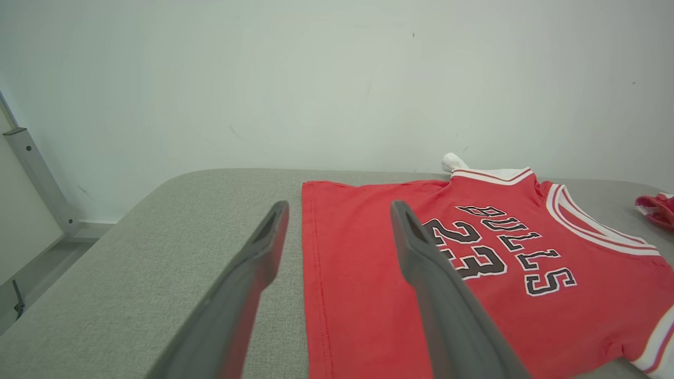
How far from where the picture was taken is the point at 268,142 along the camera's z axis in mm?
613

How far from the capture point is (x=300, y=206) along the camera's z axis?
356 millimetres

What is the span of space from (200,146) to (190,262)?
42.3 centimetres

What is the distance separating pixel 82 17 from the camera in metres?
0.48

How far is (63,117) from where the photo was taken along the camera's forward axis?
1.888ft

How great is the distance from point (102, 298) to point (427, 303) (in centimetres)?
31.0

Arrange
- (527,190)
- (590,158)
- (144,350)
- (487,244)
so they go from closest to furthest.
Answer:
(144,350) < (487,244) < (527,190) < (590,158)

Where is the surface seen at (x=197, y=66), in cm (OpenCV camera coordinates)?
(-28.9, -24.5, 53.4)

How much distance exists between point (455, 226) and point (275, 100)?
0.45 m

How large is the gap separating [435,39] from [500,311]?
0.51m

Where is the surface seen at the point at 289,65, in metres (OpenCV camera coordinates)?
(-0.094, -0.245, 0.536)

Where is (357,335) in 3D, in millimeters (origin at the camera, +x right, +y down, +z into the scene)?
(19, 123, 202)

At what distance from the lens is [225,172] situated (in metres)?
0.47

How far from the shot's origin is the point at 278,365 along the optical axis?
189 mm

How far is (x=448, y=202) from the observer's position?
362 millimetres

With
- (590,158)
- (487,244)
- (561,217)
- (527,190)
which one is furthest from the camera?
(590,158)

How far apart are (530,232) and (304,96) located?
476 mm

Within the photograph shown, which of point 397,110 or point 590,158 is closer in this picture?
point 397,110

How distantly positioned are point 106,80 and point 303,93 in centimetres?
43.6

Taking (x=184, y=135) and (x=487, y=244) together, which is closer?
(x=487, y=244)

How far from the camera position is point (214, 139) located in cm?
60.8

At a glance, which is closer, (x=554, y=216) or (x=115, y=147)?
(x=554, y=216)

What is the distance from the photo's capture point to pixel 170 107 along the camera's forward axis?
0.57 meters
